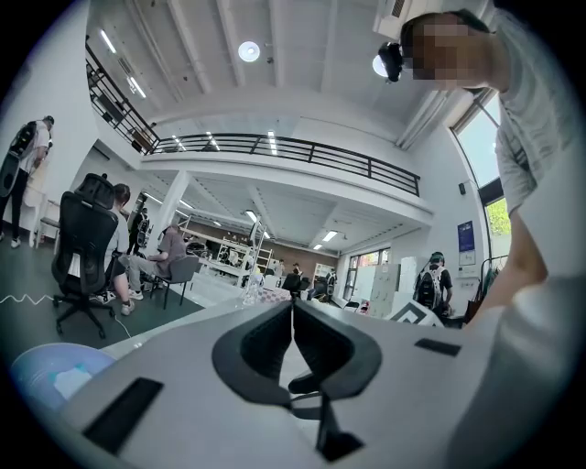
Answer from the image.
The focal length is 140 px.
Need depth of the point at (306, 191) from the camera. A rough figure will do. Depth: 2.3 m.
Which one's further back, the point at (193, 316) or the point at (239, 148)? Farther: the point at (239, 148)
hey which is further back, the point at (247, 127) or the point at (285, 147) The point at (247, 127) is further away.
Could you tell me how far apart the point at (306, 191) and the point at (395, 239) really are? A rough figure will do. About 2.8 m, straight-line.
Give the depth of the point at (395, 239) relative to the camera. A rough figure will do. That's 3.2 m.
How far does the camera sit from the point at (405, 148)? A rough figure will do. About 2.8 m.
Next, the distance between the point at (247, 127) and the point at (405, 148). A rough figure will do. approx 5.8 m
